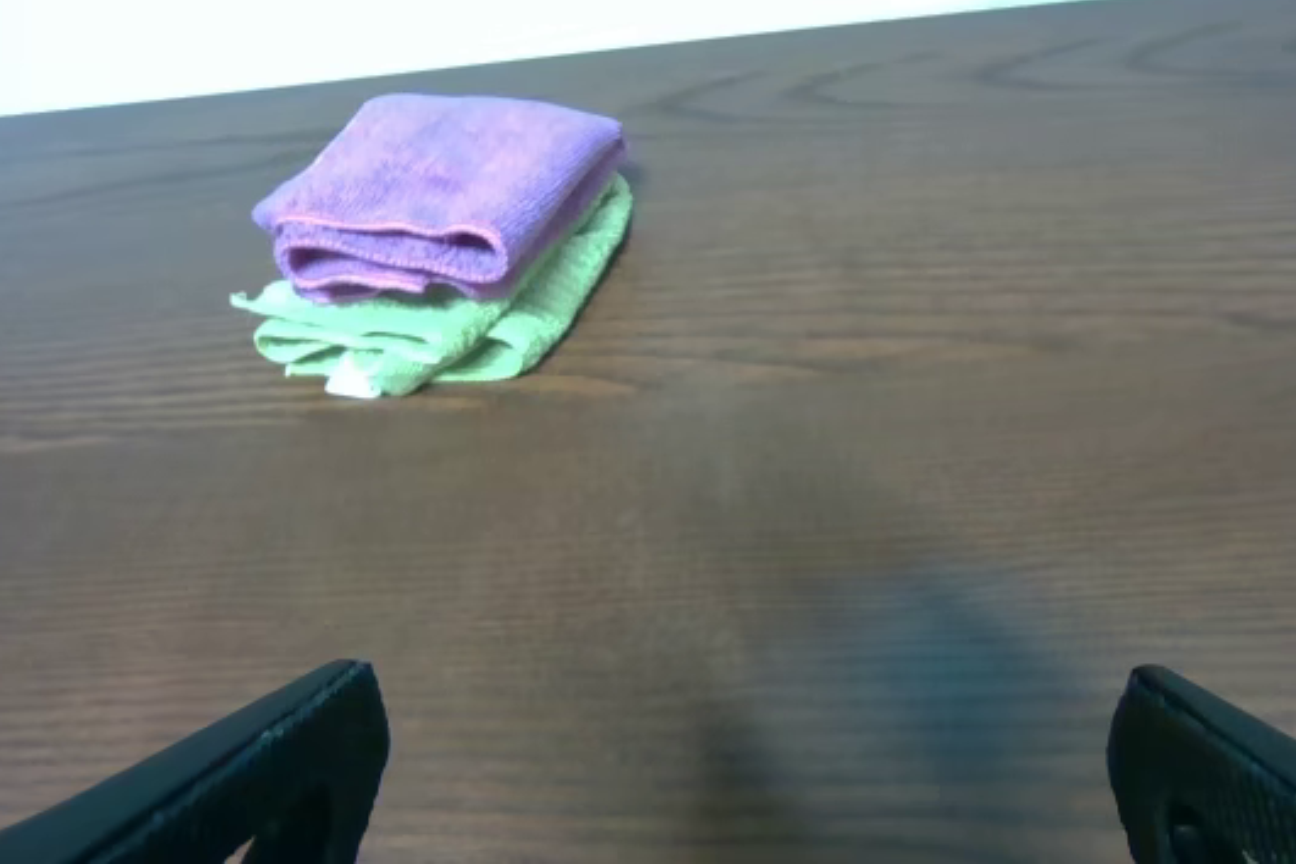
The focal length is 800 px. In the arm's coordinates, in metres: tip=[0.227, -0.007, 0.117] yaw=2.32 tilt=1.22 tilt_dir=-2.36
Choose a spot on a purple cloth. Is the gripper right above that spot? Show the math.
Purple cloth: pixel (450, 184)
Going straight down, the gripper lands: below the image
Error right in the image ≈ -0.121 m
Error up in the image ≈ 0.245 m
Image right, in the arm's axes = (cos(yaw), sin(yaw)) = (cos(2.32), sin(2.32)) = (-0.681, 0.732)
Image up, in the arm's axes = (-sin(yaw), cos(yaw)) = (-0.732, -0.681)
Move = error right · image right + error up · image up = -0.121 · (-0.681, 0.732) + 0.245 · (-0.732, -0.681) = (-0.097, -0.255) m
New position = tip + move = (0.227, -0.007) + (-0.097, -0.255) = (0.130, -0.262) m
Length of the move = √((-0.097)² + (-0.255)²) = 0.273 m
Lined up (within 0.02 m)? 0.273 ≥ 0.02, so no
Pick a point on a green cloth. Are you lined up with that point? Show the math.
Green cloth: pixel (389, 342)
Going straight down, the gripper lands: below the image
Error right in the image ≈ -0.149 m
Error up in the image ≈ 0.198 m
Image right, in the arm's axes = (cos(yaw), sin(yaw)) = (cos(2.32), sin(2.32)) = (-0.681, 0.732)
Image up, in the arm's axes = (-sin(yaw), cos(yaw)) = (-0.732, -0.681)
Move = error right · image right + error up · image up = -0.149 · (-0.681, 0.732) + 0.198 · (-0.732, -0.681) = (-0.043, -0.244) m
New position = tip + move = (0.227, -0.007) + (-0.043, -0.244) = (0.184, -0.251) m
Length of the move = √((-0.043)² + (-0.244)²) = 0.248 m
Lined up (within 0.02 m)? 0.248 ≥ 0.02, so no
